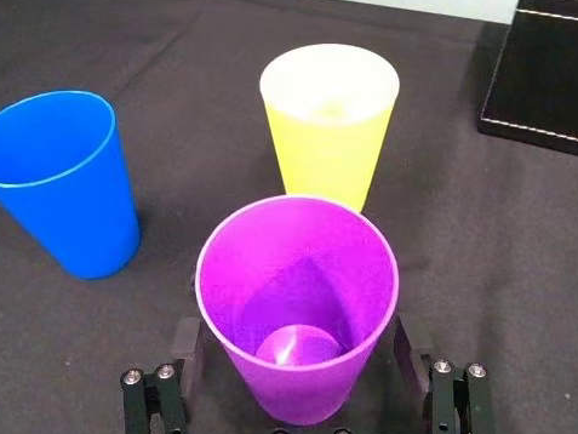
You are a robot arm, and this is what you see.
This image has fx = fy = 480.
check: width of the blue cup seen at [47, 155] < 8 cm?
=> yes
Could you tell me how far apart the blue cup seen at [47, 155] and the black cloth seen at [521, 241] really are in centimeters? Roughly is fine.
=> 25 cm
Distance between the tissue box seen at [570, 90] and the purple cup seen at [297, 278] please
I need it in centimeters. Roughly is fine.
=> 19 cm
